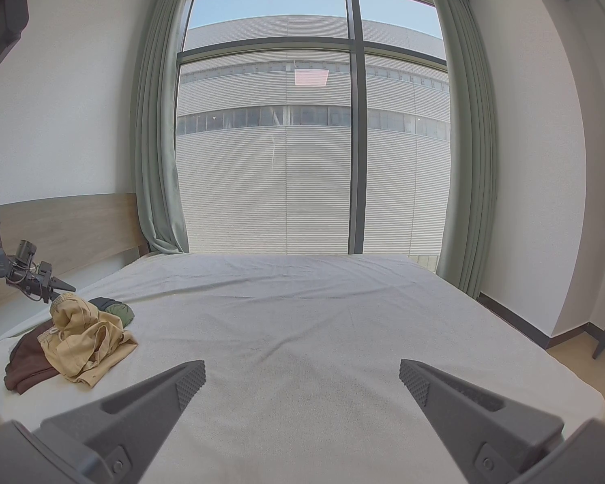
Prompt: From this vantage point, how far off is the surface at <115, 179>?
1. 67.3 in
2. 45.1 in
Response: 2

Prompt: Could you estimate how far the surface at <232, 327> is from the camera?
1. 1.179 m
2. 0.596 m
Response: 2

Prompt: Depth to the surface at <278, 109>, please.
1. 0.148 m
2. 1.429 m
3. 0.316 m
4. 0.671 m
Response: 2

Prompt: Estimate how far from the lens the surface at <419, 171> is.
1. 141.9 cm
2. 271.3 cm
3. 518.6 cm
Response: 1

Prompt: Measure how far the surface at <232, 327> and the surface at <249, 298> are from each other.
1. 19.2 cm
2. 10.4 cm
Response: 1

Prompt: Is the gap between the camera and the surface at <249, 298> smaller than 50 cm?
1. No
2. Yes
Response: 1

